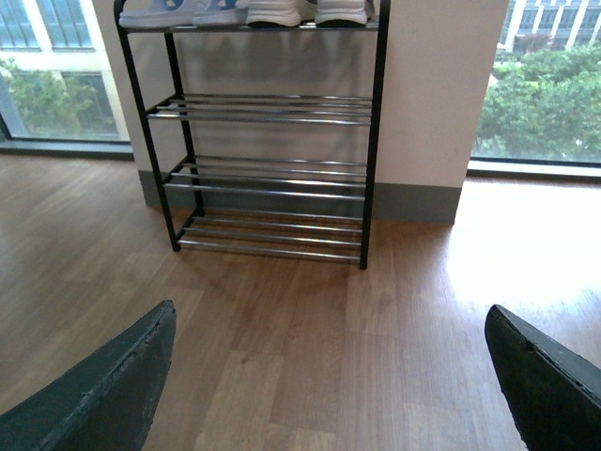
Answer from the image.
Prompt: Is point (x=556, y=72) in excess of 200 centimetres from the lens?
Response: no

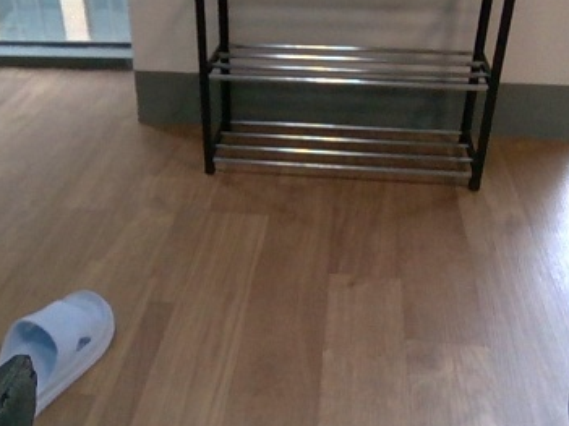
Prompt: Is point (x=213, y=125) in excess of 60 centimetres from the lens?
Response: yes

